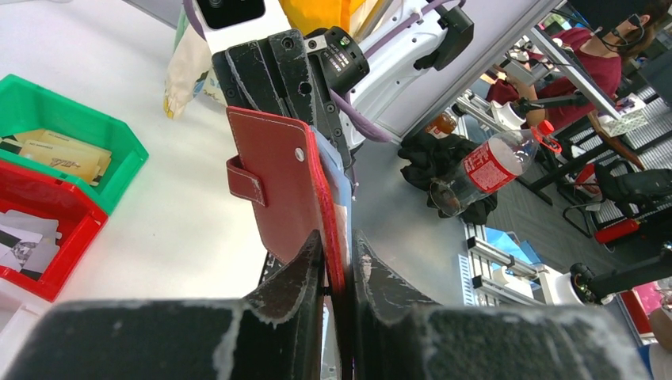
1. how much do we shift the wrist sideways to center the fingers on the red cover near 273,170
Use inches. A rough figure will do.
1 left
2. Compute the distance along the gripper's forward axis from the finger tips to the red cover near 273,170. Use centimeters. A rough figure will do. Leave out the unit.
2
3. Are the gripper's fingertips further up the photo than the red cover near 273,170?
no
